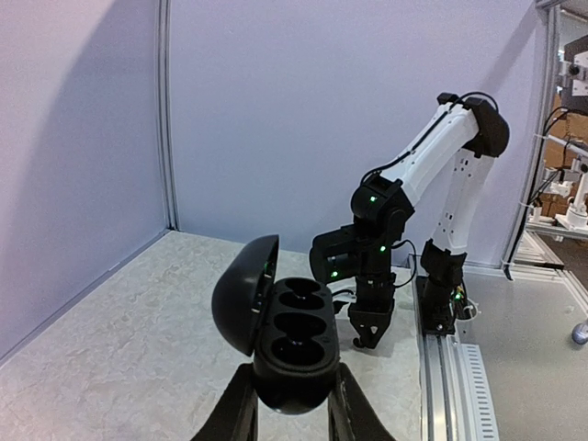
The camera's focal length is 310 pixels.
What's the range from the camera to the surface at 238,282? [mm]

The surface at 238,282 appears at a camera distance of 80 mm.

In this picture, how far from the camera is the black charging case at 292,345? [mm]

The range from the camera to the black charging case at 292,345 is 83 mm.

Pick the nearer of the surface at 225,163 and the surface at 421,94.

Of the surface at 225,163 and the surface at 421,94, the lower depth value goes to the surface at 421,94.

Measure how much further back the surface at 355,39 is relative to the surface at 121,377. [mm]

Compared with the surface at 121,377, the surface at 355,39 is farther from the lens by 235 mm.

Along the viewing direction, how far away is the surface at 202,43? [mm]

Looking through the camera, the surface at 202,43 is about 746 mm away.

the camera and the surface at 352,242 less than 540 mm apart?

Yes

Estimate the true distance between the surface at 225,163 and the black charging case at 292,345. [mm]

The estimated distance from the black charging case at 292,345 to the surface at 225,163 is 822 mm.

